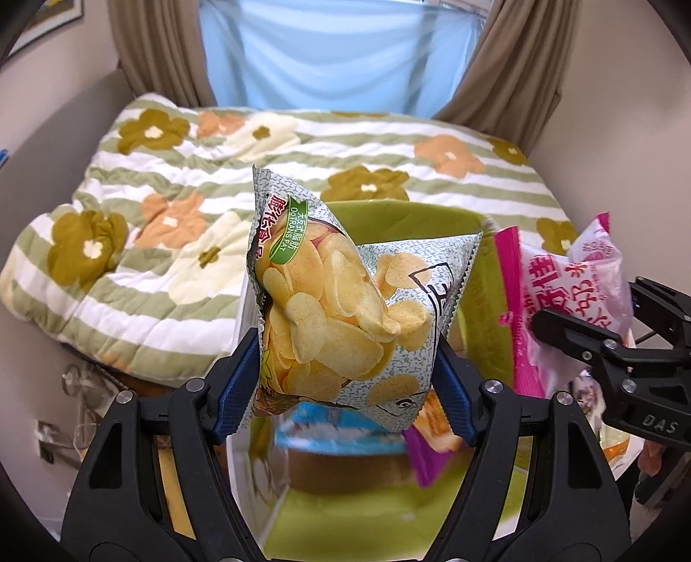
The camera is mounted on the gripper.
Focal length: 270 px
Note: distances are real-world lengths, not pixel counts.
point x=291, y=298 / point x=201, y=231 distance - 65 cm
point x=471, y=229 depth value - 28 cm
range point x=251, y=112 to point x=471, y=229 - 103 cm
